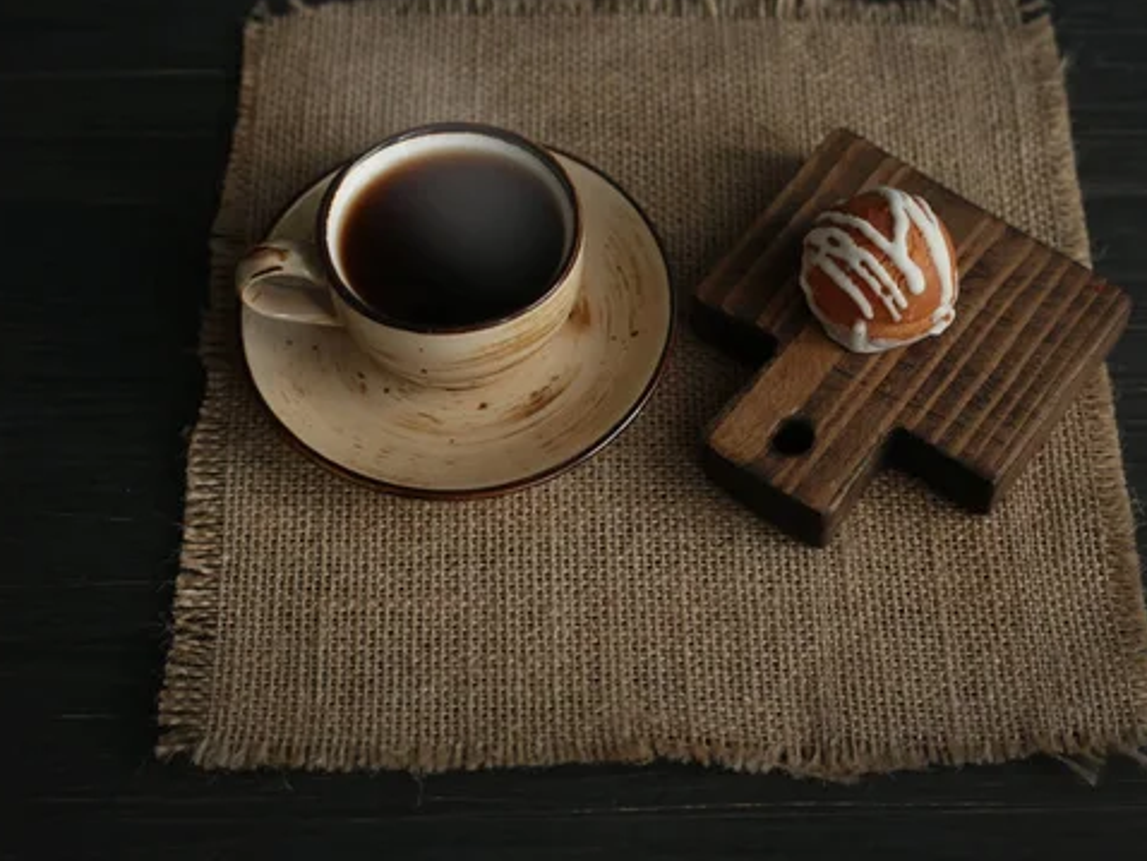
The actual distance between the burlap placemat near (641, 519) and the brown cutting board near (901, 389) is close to ten centimetres.
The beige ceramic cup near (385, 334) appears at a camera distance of seventy-nine centimetres.
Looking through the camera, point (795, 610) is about eighty-two centimetres away.
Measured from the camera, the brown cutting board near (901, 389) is eighty-two centimetres away.
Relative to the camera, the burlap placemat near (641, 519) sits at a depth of eighty-three centimetres.
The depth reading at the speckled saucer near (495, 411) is eighty-two centimetres.
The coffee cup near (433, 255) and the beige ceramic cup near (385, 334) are four centimetres apart.
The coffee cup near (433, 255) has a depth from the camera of eighty-one centimetres.
